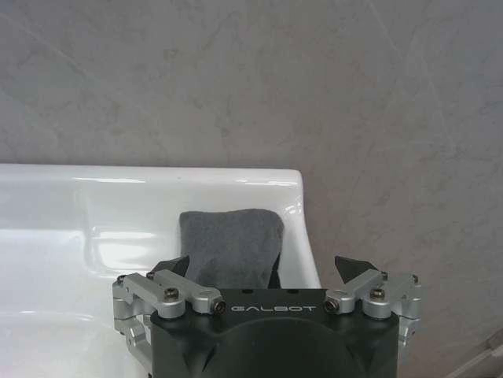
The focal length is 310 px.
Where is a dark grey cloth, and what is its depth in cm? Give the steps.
Location: (233, 247)
Edge pixels: (181, 248), (280, 248)
Size in the image = 280 - 181 = 99 px
Real size ≈ 8.7 cm
Depth = focal length * real size / size in the image = 310 * 8.7 / 99 = 27.2 cm
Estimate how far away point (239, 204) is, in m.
0.306
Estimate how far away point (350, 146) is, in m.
0.323
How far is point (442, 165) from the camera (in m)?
0.350
